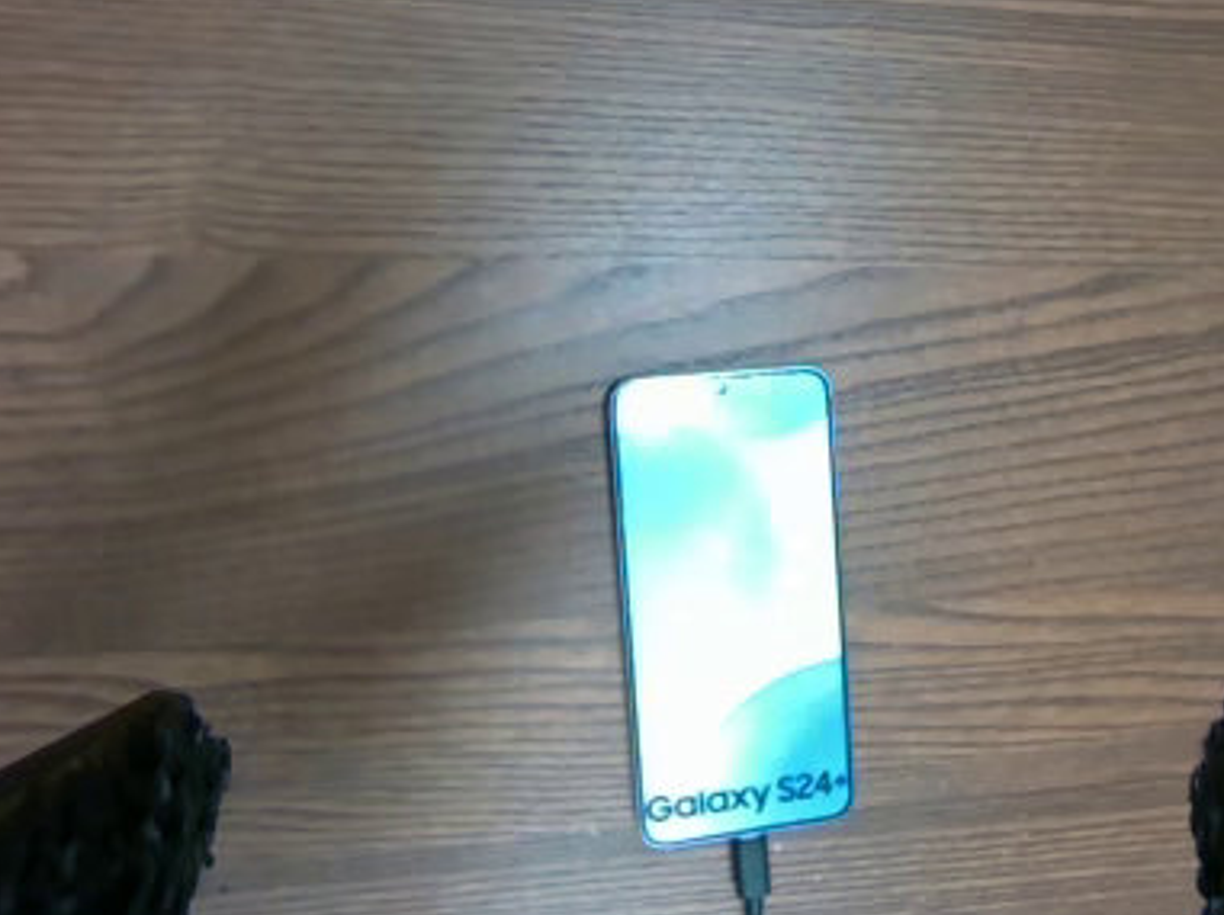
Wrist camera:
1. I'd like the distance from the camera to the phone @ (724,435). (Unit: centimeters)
34.7 centimeters
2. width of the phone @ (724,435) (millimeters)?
73 millimeters
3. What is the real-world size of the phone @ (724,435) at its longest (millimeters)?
156 millimeters
